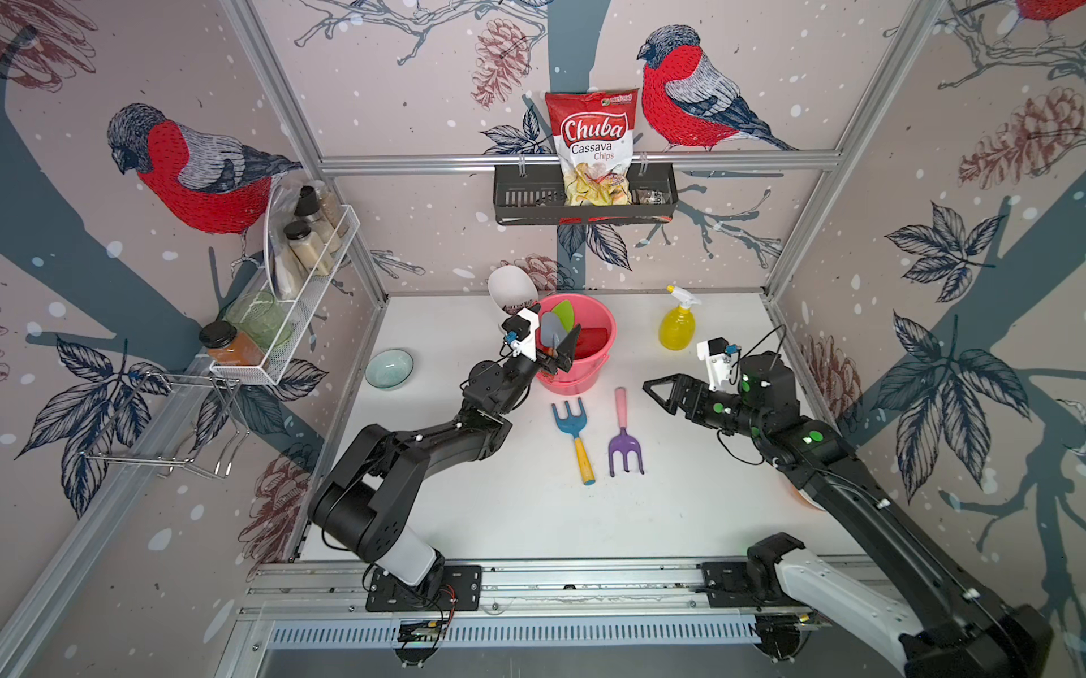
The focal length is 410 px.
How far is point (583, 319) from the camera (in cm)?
100.2
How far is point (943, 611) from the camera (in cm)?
40.0
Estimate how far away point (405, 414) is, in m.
0.980
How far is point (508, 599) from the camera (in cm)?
73.8
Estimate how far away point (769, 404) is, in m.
0.561
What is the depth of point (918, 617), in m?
0.426
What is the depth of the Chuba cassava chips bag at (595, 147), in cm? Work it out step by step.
Physical span ≈ 16.1 cm
Edges: (556, 147), (634, 147)
Span in the image = 634 - 556 = 78 px
Depth = focal length * physical span / span in the image = 410 * 16.1 / 78 = 84.6 cm
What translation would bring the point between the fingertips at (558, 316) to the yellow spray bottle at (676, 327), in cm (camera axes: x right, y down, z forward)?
32.2, 2.4, 33.5
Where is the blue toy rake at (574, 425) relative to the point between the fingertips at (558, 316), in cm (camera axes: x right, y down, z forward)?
3.8, 24.6, 15.8
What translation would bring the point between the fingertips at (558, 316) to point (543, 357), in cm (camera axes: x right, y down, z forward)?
-2.7, 7.4, -6.1
